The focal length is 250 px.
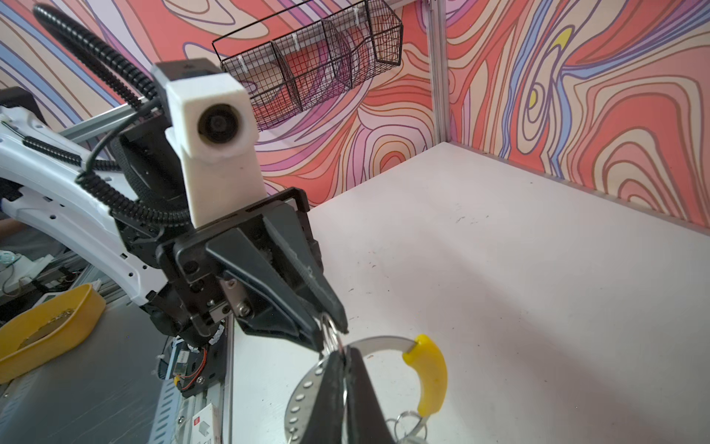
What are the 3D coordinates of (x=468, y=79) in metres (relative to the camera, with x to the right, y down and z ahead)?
(0.344, -0.355, 0.663)

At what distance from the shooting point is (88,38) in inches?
5.23

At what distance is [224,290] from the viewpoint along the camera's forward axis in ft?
0.486

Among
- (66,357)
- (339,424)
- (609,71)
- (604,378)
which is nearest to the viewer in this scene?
(339,424)

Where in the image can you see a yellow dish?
(47,326)

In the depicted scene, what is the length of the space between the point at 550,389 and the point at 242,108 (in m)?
0.394

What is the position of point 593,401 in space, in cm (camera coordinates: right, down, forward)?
(26.5, 17.6, 25.9)

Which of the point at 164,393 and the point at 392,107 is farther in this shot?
the point at 392,107

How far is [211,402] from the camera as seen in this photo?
0.384m

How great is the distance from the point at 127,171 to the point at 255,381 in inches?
13.45

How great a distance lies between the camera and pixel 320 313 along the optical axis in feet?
0.416

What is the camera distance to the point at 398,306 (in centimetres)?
41.0

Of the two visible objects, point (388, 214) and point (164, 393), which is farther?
point (388, 214)

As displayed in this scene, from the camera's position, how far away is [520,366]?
0.985 ft

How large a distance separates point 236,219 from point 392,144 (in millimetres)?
707

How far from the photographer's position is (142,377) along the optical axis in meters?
0.458

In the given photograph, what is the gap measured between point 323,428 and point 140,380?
0.582 metres

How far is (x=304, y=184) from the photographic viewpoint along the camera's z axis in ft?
2.455
